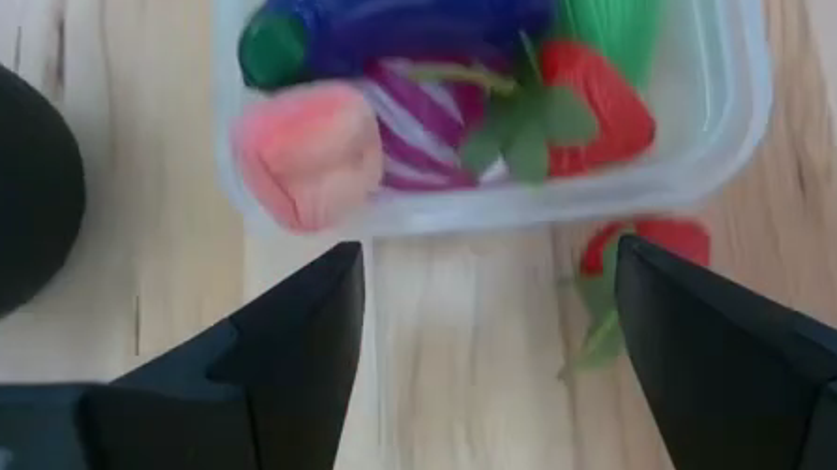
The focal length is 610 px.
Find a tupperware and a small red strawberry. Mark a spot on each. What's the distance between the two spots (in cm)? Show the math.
Tupperware: pixel (708, 94), depth ≈ 12.4 cm
Small red strawberry: pixel (575, 68), depth ≈ 11.8 cm
Gap across the image ≈ 2.9 cm
Depth gap = 12.4 − 11.8 = 0.6 cm
Straight-line distance = √(gap across the image² + depth gap²) = √(2.9² + 0.6²) = 3.0 cm
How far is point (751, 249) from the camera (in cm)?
16.1
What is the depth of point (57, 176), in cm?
19.0
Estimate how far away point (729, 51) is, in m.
0.122
